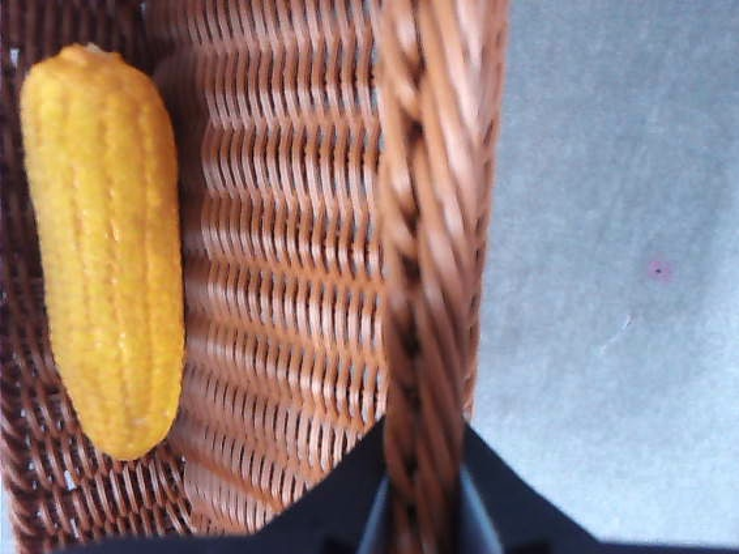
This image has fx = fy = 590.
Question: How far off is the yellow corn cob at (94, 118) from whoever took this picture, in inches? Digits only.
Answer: 7.2

